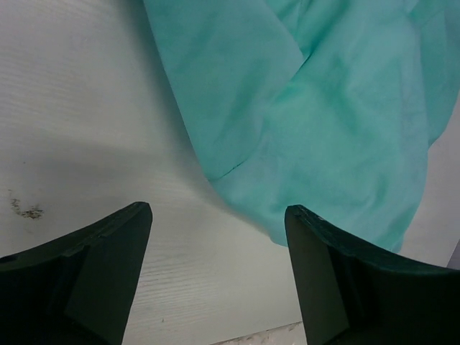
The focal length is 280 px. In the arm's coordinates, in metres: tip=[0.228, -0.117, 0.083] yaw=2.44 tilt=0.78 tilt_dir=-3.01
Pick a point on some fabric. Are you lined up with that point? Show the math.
Fabric: at (315, 103)
Where the gripper would land if lowered straight down: (166, 173)
Gap right in the image: about 0.128 m
Gap up in the image: about 0.045 m
Image right, in the arm's axes = (cos(yaw), sin(yaw)) = (cos(2.44), sin(2.44)) = (-0.764, 0.645)
Image up, in the arm's axes = (-sin(yaw), cos(yaw)) = (-0.645, -0.764)
Move = gap right * image right + gap up * image up = 0.128 * (-0.764, 0.645) + 0.045 * (-0.645, -0.764) = (-0.127, 0.048) m
New position = tip + move = (0.228, -0.117) + (-0.127, 0.048) = (0.101, -0.069) m
Distance to move = sqrt((-0.127)^2 + 0.048^2) = 0.136 m
Lined up (within 0.02 m)? 0.136 >= 0.02, so no
